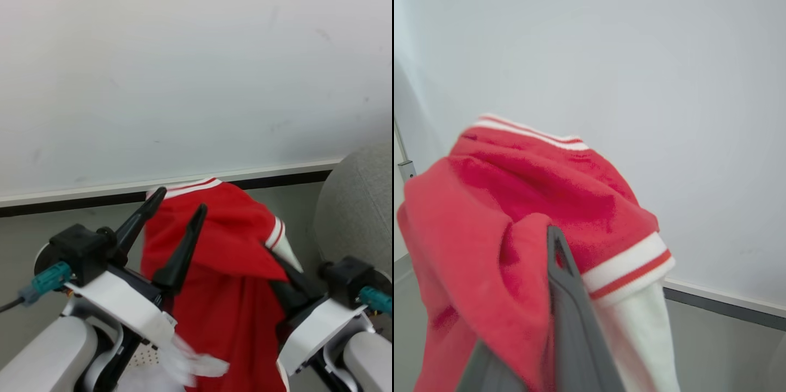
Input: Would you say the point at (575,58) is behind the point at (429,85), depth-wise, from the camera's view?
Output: No
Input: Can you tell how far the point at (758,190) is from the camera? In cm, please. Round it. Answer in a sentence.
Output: Seen from the camera, the point at (758,190) lies at a depth of 60 centimetres.
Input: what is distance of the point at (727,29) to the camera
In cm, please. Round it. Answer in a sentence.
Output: The point at (727,29) is at a depth of 52 centimetres.
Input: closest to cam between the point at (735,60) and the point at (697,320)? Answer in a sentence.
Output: Comparing how far the point at (735,60) and the point at (697,320) are from the camera, the nearer is the point at (735,60).
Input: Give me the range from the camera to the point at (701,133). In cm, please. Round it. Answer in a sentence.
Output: From where the picture was taken, the point at (701,133) is about 60 centimetres away.
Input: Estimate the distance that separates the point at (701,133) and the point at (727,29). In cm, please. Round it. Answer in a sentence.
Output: The vector from the point at (701,133) to the point at (727,29) has a length of 18 centimetres.
